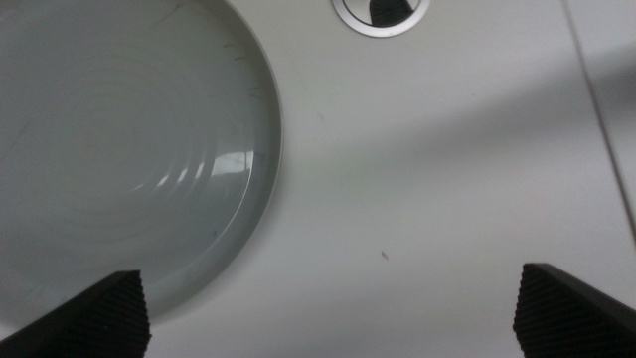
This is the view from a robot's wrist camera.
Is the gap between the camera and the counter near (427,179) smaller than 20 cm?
Nope.
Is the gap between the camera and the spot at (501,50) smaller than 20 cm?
Nope.
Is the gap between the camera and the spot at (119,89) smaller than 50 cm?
Yep.
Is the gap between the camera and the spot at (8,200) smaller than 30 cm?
Yep.
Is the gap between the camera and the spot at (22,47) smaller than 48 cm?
Yep.
